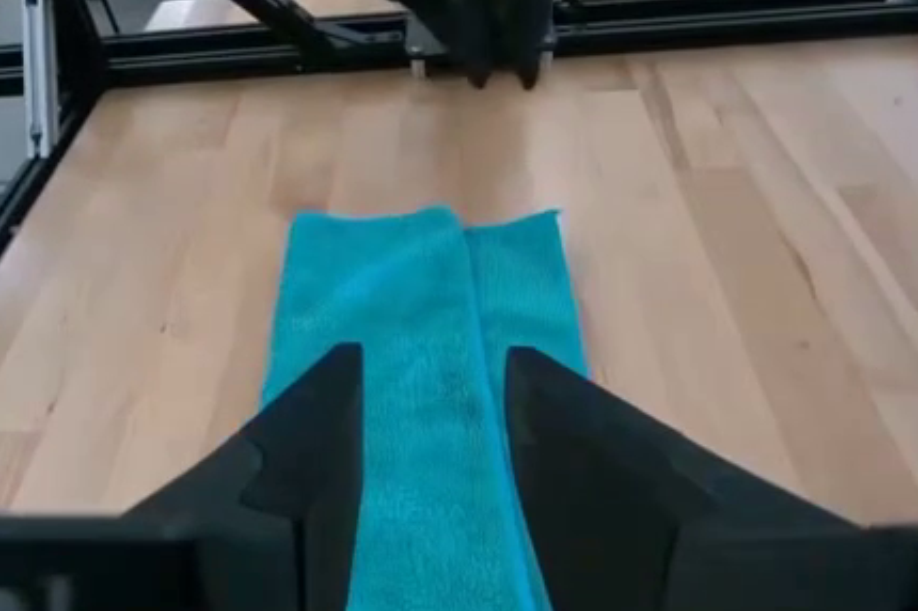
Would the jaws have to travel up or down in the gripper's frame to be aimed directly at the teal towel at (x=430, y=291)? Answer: down
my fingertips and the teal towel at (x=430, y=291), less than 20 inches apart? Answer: yes
